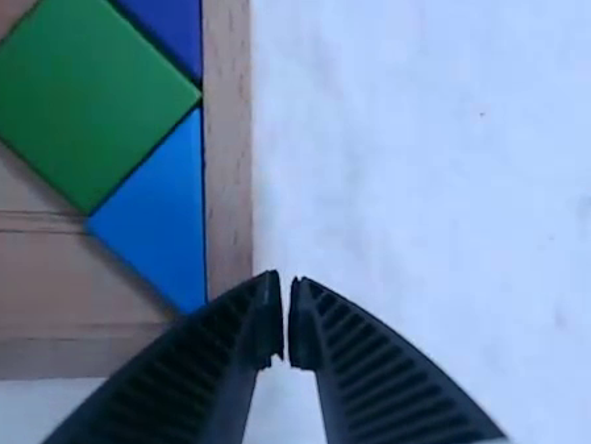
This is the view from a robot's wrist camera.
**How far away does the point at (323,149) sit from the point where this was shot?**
roughly 13.3 centimetres

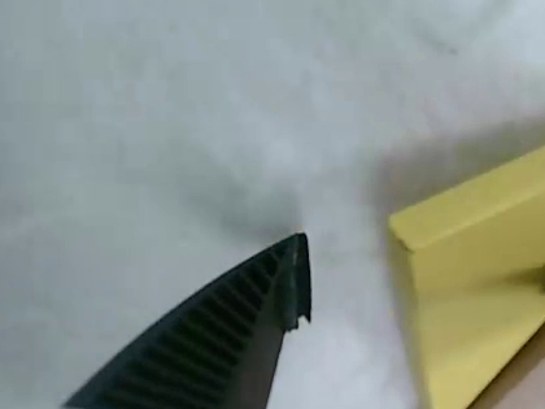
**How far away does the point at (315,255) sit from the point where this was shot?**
roughly 12.6 centimetres

